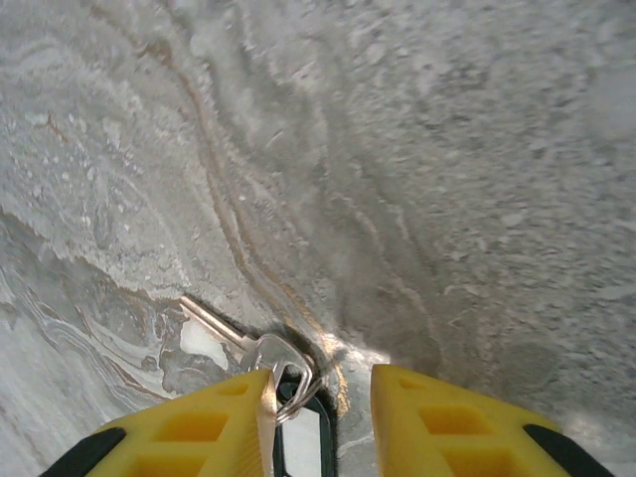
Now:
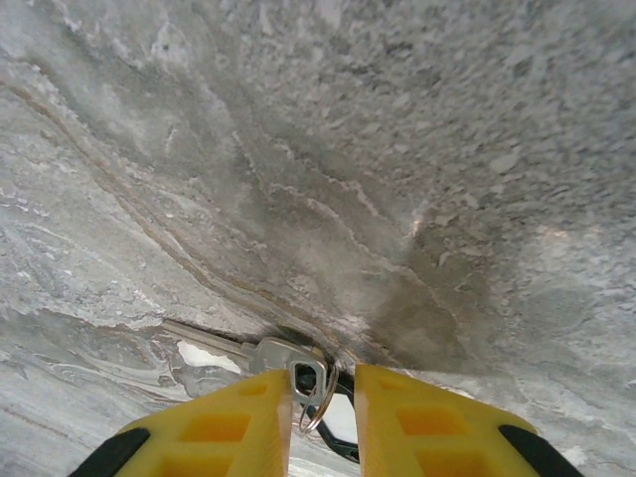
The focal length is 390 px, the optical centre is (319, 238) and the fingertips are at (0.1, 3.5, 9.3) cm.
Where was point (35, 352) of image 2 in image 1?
[42, 301]
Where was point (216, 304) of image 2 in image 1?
[239, 289]
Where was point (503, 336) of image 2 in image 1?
[478, 382]
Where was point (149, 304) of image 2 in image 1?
[180, 275]
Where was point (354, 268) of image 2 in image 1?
[372, 282]
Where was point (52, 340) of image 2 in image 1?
[67, 292]
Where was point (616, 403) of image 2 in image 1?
out of view
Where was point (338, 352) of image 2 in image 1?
[327, 366]
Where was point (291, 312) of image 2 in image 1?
[302, 313]
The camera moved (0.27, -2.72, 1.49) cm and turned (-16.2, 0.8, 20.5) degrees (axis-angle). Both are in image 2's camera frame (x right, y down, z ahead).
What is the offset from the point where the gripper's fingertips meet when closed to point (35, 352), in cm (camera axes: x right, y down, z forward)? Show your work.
In image 1: (42, 301)
Lens distortion: small
Without the rotation = (42, 301) rotated by (16.2, -0.8, -20.5) degrees = (64, 284)
Disparity in y = 284 - 352 = -68 px
Pixels from centre = 284 - 238 = 46 px
Depth = (focal length * move down - pixels from centre * move ahead) / disparity = (390 * (-2.72) - 46 * 1.49) / (-68) = (-1060.8 - 68.54) / (-68) = -1129.34 / (-68) = 16.6 cm
Right of the camera ~ -12.3 cm
Down from the camera ~ 4.9 cm
From the fingertips = (right, down, depth) - fingertips = (-12.3, 4.9, 16.6) - (0.1, 3.5, 9.3) = (-12.4, 1.4, 7.3) cm
If I closed now, would that point be between the fingertips? no
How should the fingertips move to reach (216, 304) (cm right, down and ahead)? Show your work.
In image 1: (239, 289)
Lens distortion: small
Without the rotation = (239, 289) rotated by (16.2, -0.8, -20.5) degrees = (237, 206)
Disparity in y = 206 - 304 = -98 px
Pixels from centre = 206 - 238 = -32 px
Depth = (focal length * move down - pixels from centre * move ahead) / disparity = (390 * (-2.72) - (-32) * 1.49) / (-98) = (-1060.8 - (-47.68)) / (-98) = -1013.12 / (-98) = 10.3 cm
Right of the camera = (x - centre x) * depth / focal length = (216 - 319) * 10.3 / 390 = -2.7 cm
Down from the camera = (y - centre y) * depth / focal length = (304 - 238) * 10.3 / 390 = 1.7 cm
From the fingertips = (right, down, depth) - fingertips = (-2.7, 1.7, 10.3) - (0.1, 3.5, 9.3) = (-2.8, -1.8, 1.0) cm
If I closed now, would that point be between the fingertips? no
